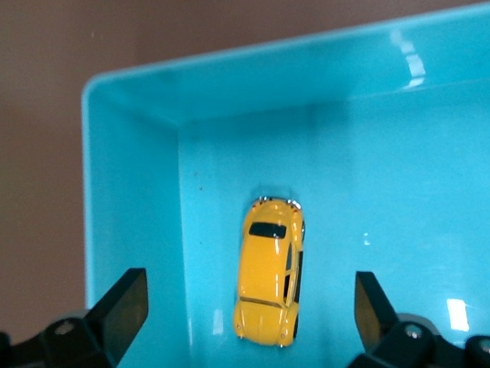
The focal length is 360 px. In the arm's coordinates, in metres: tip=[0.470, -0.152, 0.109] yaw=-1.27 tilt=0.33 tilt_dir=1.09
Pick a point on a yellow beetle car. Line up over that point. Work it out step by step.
Yellow beetle car: pixel (273, 228)
Where the gripper would land: (293, 245)
Gap right in the picture ~ -0.014 m
Gap up in the picture ~ 0.013 m
Picture right, in the arm's axes = (cos(yaw), sin(yaw)) = (cos(-1.27), sin(-1.27)) = (0.296, -0.955)
Picture up, in the arm's axes = (-sin(yaw), cos(yaw)) = (0.955, 0.296)
Move = gap right * picture right + gap up * picture up = -0.014 * (0.296, -0.955) + 0.013 * (0.955, 0.296) = (0.008, 0.017) m
New position = tip + move = (0.470, -0.152) + (0.008, 0.017) = (0.478, -0.135) m
Distance to move = sqrt(0.008**2 + 0.017**2) = 0.019 m
Lined up before the move (within 0.02 m)? 0.019 < 0.02, so yes
